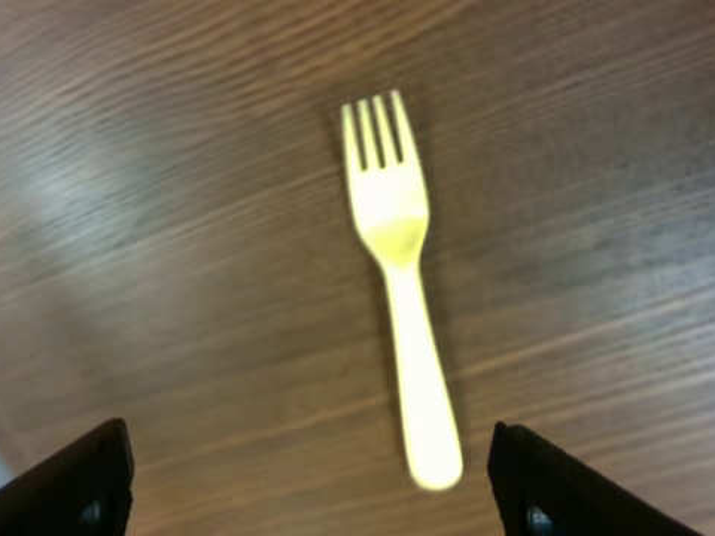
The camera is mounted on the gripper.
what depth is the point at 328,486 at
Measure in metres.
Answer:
Its depth is about 0.217m.
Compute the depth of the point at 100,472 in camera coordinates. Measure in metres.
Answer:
0.077m, roughly.
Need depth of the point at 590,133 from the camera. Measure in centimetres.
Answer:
I'd say 16.5cm.
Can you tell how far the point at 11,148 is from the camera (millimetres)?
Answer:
Close to 171mm.
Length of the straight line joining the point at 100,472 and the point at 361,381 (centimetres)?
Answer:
The distance is about 13.0cm.
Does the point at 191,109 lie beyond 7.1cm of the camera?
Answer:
Yes.
